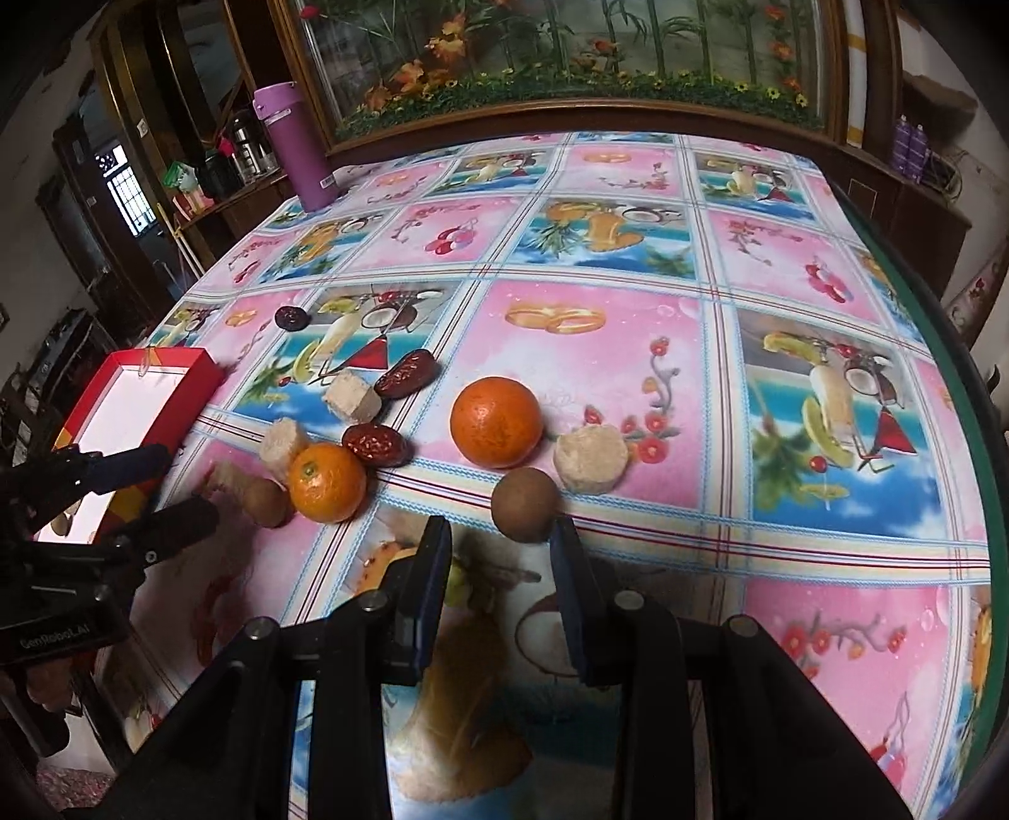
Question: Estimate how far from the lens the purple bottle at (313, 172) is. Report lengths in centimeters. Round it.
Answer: 42cm

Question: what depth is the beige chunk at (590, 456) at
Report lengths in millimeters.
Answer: 134mm

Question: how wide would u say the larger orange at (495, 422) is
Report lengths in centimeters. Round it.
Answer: 3cm

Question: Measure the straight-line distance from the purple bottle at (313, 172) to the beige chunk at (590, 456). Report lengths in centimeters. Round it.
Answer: 55cm

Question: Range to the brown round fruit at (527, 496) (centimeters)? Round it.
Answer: 12cm

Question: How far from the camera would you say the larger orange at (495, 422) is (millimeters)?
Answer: 133mm

